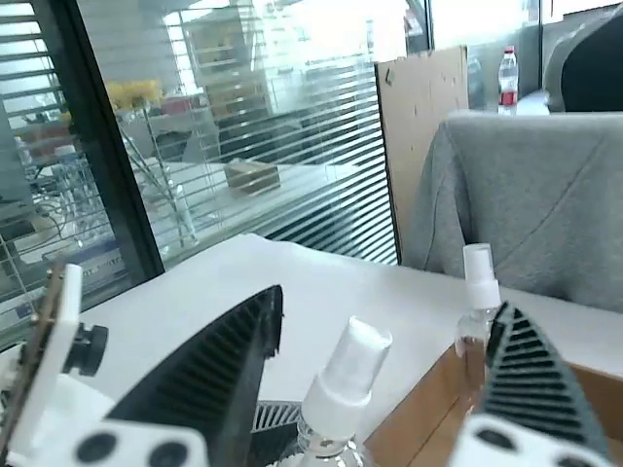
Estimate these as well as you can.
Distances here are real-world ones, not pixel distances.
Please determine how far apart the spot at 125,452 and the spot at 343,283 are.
527 mm.
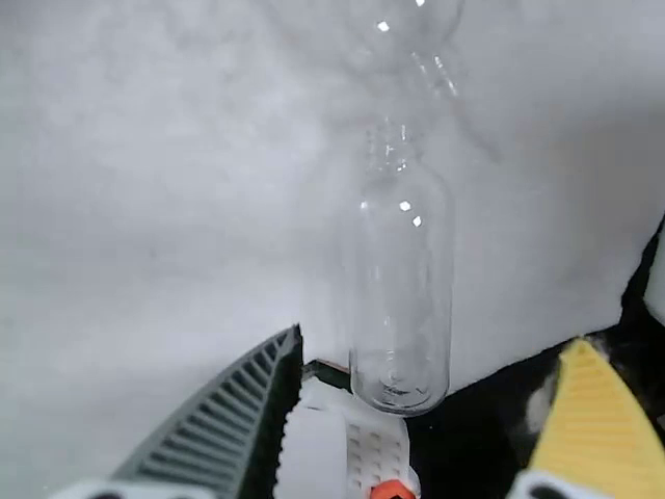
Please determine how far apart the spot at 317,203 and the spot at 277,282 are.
41 mm.
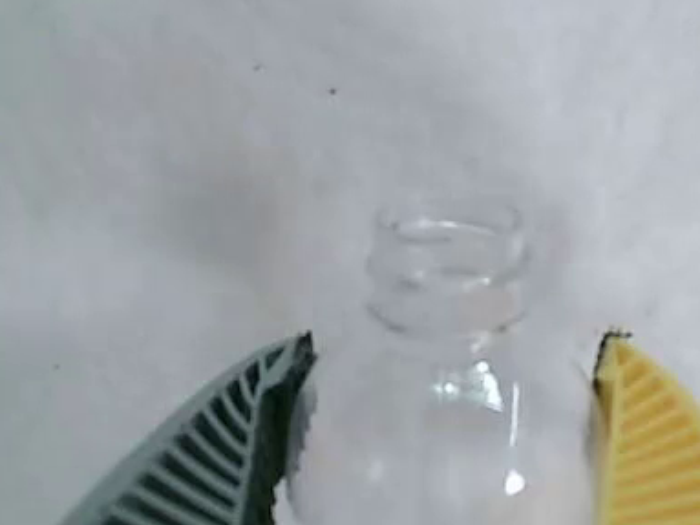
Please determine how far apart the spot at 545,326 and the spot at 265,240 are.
49 mm.
